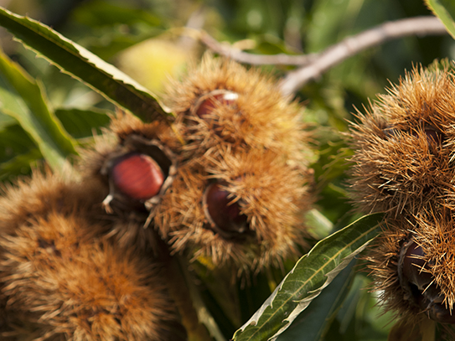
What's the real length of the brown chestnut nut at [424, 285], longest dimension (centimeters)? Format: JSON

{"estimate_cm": 3.1}

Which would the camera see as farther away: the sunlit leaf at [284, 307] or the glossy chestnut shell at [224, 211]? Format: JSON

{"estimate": "glossy chestnut shell"}

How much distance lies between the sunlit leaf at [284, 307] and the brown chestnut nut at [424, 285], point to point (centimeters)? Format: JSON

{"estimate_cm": 5.2}

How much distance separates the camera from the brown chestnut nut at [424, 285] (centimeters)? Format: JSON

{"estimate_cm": 23.7}

